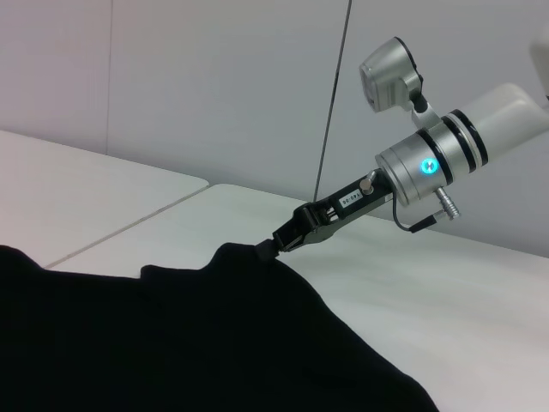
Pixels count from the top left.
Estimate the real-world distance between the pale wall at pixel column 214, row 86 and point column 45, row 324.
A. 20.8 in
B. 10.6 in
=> A.
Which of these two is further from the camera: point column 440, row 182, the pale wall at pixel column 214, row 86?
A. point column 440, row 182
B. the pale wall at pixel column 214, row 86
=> B.
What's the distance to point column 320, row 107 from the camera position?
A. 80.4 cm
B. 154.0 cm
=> A.
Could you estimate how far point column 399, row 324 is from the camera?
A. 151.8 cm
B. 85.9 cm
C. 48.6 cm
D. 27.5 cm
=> C.
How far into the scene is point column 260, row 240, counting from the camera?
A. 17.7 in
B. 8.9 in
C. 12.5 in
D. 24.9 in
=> D.
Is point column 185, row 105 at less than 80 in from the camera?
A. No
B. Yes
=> B.
